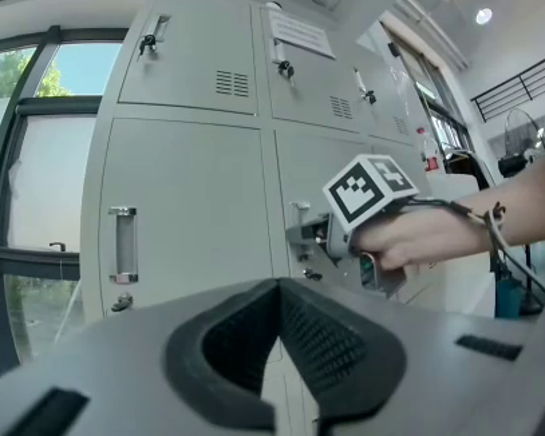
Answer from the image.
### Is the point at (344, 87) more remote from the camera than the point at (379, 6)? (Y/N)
N.

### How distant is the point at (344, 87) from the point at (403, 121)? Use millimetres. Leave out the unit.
288

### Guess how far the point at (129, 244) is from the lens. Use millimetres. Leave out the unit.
255

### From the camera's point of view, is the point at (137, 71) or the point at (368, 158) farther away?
point at (137, 71)

